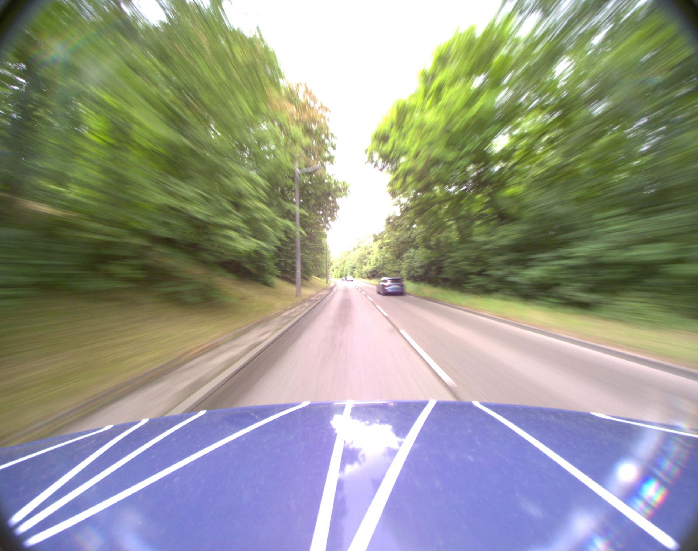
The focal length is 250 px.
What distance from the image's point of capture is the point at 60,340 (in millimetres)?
4058

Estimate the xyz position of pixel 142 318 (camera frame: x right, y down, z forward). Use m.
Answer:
(-4.92, 0.95, 5.81)

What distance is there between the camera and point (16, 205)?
609cm

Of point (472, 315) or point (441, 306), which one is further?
point (441, 306)

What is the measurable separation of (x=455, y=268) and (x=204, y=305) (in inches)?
473

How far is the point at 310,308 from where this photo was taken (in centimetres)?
1285

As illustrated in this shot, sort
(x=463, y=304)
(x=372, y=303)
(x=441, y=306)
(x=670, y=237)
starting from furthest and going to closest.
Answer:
(x=372, y=303), (x=441, y=306), (x=463, y=304), (x=670, y=237)

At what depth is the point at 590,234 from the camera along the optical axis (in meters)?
6.63

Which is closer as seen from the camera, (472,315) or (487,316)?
(487,316)

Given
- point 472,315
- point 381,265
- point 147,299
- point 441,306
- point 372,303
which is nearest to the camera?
point 147,299

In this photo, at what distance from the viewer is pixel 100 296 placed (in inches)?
222

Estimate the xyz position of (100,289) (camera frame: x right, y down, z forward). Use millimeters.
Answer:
(-6131, 272, 6019)

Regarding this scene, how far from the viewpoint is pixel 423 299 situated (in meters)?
15.6

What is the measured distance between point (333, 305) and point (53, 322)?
1074 centimetres

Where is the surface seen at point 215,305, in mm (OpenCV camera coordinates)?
(-4788, 983, 8720)

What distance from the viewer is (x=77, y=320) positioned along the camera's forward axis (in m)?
4.67

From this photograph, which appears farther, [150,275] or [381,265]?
[381,265]

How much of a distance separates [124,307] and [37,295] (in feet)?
4.37

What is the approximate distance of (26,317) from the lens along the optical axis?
4.12 m

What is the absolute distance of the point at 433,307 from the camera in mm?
12361

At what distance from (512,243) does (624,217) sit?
2557 millimetres

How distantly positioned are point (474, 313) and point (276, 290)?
482 inches

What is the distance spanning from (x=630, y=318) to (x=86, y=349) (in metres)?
11.9
